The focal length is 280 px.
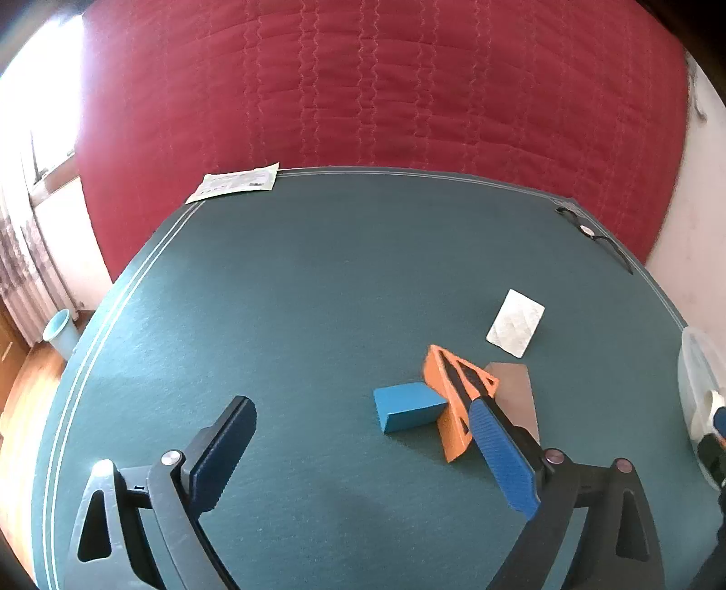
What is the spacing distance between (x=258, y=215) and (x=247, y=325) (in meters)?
0.18

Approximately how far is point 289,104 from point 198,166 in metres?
0.21

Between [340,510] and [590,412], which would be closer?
[340,510]

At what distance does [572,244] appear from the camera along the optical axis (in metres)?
0.30

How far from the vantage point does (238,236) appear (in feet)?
0.88

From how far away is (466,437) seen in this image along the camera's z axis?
11.2 centimetres

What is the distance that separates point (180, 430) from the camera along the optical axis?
12.7cm

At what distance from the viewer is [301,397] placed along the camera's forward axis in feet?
0.49

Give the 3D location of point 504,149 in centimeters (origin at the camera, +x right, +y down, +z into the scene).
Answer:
(26.9, -32.4, 41.6)

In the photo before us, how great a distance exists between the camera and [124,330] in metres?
0.17

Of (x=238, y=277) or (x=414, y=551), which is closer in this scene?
(x=414, y=551)

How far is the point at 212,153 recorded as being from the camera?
39.7 cm

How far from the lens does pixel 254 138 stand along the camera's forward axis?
0.39m

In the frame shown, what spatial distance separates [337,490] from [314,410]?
4.6 centimetres

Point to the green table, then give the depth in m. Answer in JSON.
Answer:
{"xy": [272, 295], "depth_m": 0.206}

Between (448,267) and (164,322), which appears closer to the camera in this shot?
(164,322)

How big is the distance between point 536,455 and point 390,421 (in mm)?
72

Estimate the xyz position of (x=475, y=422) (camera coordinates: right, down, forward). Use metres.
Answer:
(0.045, 0.042, 0.102)
